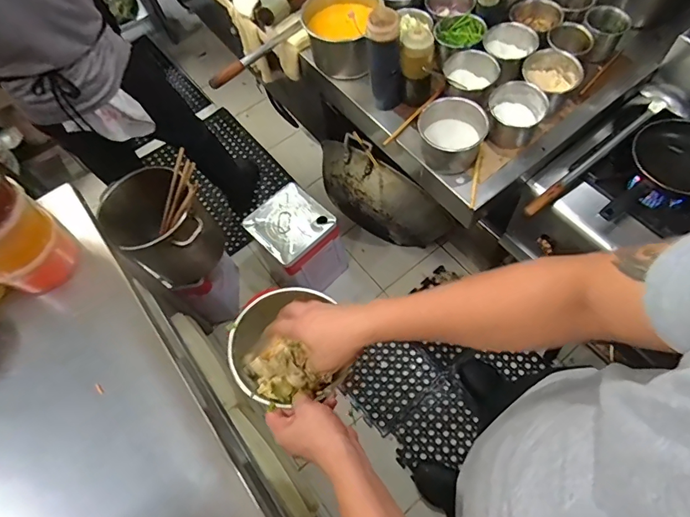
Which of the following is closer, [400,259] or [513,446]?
[513,446]

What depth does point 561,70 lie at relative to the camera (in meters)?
0.90

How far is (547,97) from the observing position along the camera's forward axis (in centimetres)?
85.3

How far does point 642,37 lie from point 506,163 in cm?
47.9

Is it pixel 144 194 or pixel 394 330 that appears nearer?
pixel 394 330

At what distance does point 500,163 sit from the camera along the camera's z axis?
89.2cm

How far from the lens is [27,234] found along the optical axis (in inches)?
28.77

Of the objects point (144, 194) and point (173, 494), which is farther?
point (144, 194)

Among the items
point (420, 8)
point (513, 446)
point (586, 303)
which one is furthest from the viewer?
point (420, 8)

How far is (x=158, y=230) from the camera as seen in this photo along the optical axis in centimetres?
128.5

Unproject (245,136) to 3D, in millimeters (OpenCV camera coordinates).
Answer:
(-481, -594, 2065)

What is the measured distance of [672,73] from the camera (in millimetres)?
904

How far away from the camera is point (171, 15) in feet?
7.96

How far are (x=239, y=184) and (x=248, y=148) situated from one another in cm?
30.7

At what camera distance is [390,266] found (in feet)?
5.46

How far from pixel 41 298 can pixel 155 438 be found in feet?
1.25

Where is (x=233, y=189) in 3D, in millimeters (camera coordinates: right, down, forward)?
(-465, -292, 1802)

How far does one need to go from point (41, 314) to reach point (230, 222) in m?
1.04

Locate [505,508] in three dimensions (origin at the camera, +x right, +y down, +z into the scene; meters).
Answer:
(0.142, 0.220, 0.368)

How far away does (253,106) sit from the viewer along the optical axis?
7.013ft

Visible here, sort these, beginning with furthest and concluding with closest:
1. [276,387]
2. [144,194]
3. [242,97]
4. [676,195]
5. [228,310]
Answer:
1. [242,97]
2. [228,310]
3. [144,194]
4. [676,195]
5. [276,387]

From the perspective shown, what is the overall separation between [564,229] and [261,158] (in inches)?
57.18

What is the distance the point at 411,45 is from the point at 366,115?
0.20 metres
